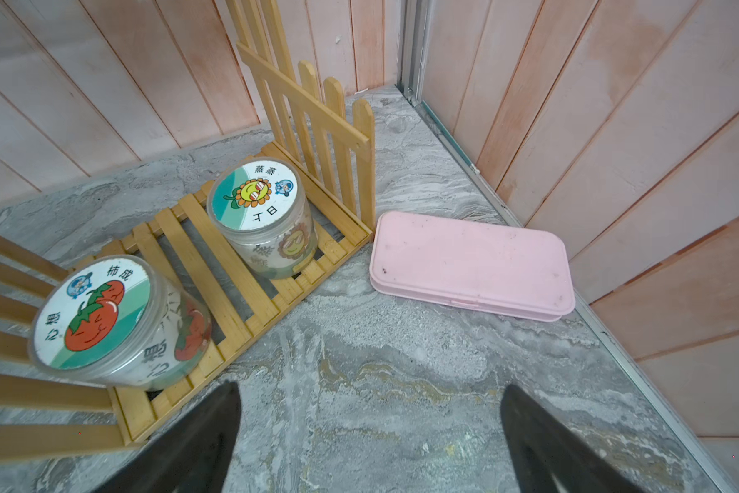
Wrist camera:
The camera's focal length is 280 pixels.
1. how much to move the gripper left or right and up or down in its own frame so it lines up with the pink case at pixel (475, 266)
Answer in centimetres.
right by 10.9 centimetres / down by 6.6 centimetres
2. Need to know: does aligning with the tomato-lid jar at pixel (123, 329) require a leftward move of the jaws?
yes
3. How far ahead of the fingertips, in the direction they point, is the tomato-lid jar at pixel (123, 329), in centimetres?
8.2 centimetres
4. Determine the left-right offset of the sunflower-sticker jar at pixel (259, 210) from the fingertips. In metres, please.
left by 0.096 metres
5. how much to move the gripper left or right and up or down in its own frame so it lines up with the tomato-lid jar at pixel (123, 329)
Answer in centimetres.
left by 17.1 centimetres / down by 5.0 centimetres
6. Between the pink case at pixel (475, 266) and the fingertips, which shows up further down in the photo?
the fingertips
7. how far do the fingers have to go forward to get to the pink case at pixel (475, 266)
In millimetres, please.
188 millimetres
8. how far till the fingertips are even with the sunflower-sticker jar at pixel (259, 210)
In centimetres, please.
16.1 centimetres
